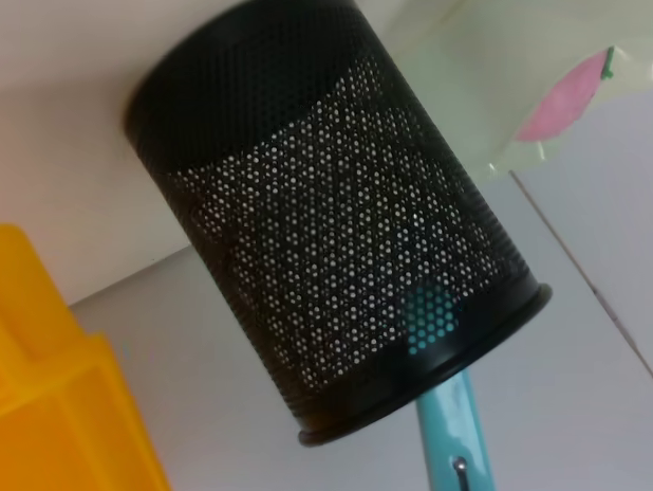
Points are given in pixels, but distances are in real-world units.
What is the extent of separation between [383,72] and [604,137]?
368 mm

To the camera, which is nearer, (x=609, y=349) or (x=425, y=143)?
(x=425, y=143)

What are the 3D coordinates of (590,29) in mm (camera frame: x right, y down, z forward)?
(81, -66, 198)

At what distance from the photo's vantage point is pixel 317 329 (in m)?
0.15

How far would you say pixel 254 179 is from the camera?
0.512ft

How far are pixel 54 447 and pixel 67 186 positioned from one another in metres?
0.10

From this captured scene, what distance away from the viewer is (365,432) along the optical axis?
14.23 inches

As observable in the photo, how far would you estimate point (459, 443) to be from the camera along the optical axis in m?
0.17

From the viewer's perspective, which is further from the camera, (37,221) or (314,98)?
(37,221)

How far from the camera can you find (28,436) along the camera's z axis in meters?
0.12

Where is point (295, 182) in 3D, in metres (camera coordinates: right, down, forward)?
(-0.007, -0.015, 0.153)

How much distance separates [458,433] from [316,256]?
0.06 meters

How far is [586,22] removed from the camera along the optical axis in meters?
0.20

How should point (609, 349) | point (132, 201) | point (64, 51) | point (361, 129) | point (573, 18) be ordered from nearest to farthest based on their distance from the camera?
point (64, 51)
point (361, 129)
point (573, 18)
point (132, 201)
point (609, 349)

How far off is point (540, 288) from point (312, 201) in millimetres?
66

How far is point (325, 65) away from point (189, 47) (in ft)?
0.11

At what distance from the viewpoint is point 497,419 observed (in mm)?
386

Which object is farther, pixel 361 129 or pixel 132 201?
pixel 132 201

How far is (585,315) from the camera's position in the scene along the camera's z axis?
16.82 inches

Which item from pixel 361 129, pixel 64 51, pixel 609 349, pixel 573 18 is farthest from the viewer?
pixel 609 349

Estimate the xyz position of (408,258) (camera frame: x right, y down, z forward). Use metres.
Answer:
(0.019, 0.003, 0.151)

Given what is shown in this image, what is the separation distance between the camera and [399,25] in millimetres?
233

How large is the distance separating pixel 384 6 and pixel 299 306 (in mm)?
110
